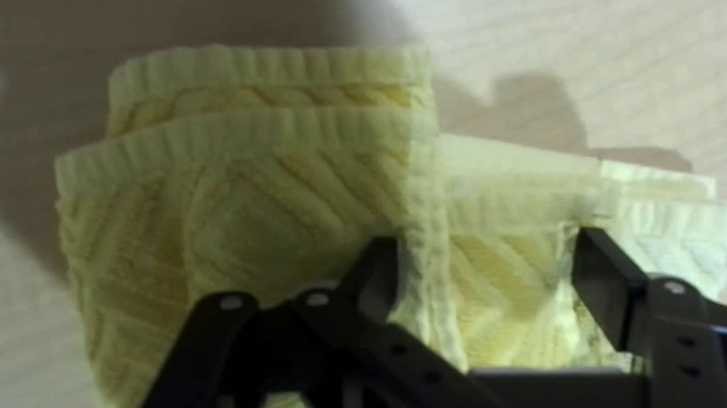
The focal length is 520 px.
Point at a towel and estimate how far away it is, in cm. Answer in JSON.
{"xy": [273, 156], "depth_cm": 13.9}
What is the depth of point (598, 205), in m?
0.16
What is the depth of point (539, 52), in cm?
17.8
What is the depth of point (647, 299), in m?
0.12
